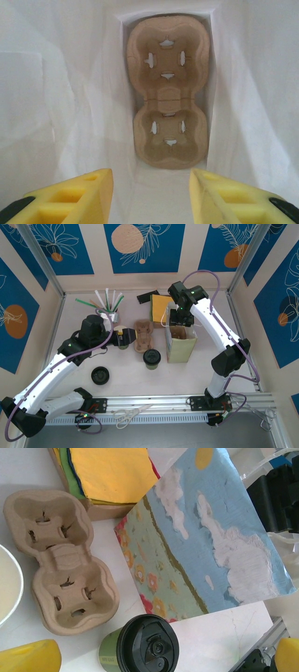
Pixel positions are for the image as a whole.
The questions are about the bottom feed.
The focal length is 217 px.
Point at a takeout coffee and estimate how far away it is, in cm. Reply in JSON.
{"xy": [144, 651], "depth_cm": 25.3}
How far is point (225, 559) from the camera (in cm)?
25.9
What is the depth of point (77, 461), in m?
0.351
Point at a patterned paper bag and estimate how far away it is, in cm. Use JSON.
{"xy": [207, 532], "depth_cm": 26.7}
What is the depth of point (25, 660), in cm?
7.3
